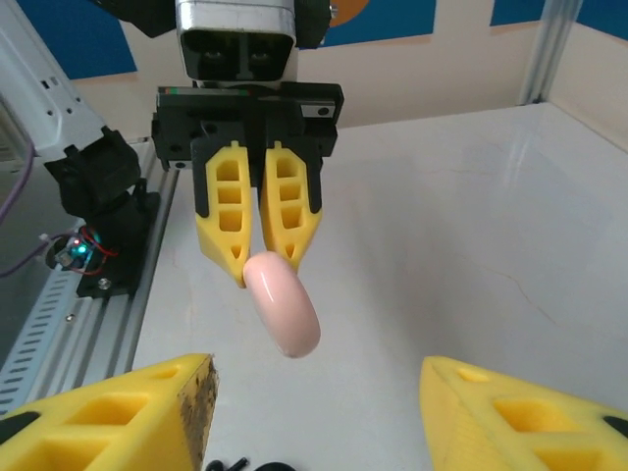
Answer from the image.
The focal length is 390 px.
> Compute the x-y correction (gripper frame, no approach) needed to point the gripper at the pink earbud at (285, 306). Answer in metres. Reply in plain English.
To line the gripper up with the pink earbud at (285, 306) in its own frame, it should move 0.013 m left and 0.023 m down.
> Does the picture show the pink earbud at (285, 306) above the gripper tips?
Yes.
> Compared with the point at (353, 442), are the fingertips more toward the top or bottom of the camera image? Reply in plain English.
The fingertips are closer to the top edge than the point at (353, 442).
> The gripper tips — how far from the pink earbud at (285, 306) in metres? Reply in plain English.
Right now, the pink earbud at (285, 306) is 0.062 m from the gripper tips.
